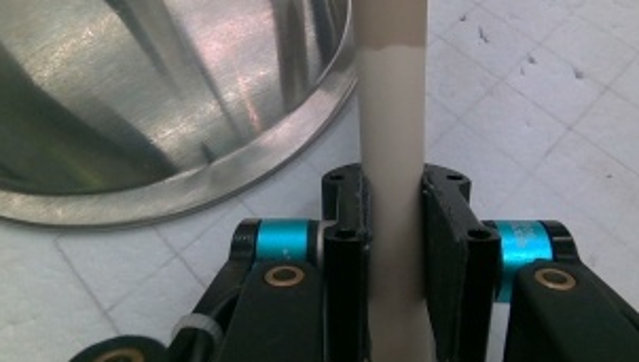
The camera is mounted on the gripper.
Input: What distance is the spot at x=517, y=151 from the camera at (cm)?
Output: 12.2 cm
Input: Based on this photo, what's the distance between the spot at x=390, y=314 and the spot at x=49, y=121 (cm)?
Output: 10.5 cm
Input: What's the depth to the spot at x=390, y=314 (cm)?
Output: 8.7 cm
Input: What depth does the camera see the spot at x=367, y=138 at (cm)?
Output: 9.0 cm
